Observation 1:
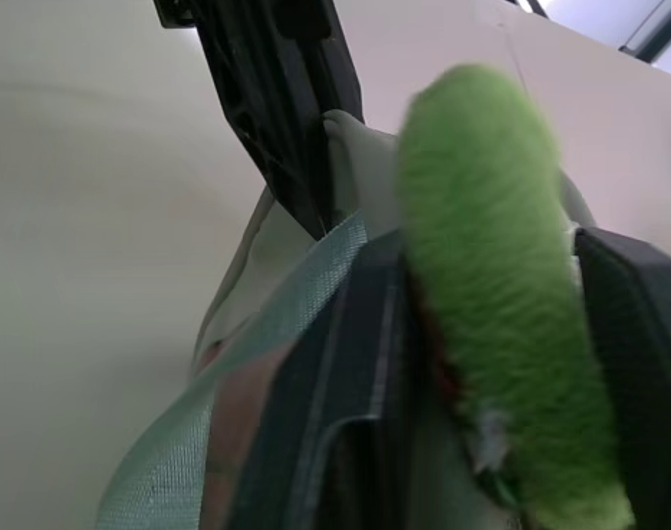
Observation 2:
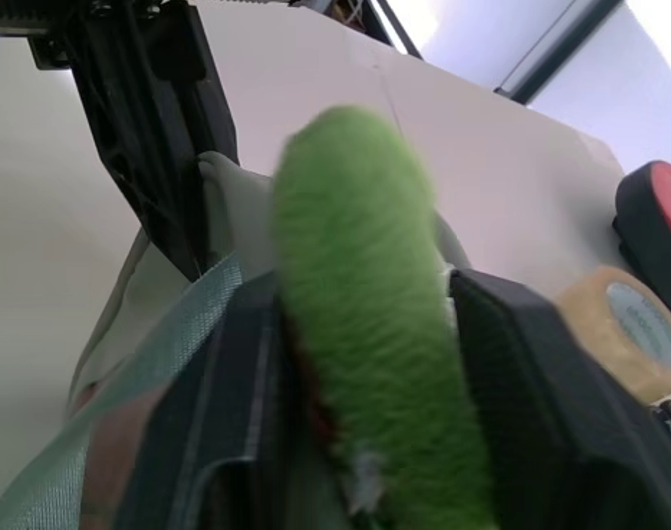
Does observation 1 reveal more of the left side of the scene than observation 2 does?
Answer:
yes
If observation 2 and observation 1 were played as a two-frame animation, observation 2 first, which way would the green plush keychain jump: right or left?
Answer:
right
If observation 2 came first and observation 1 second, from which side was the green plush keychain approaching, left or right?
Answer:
left
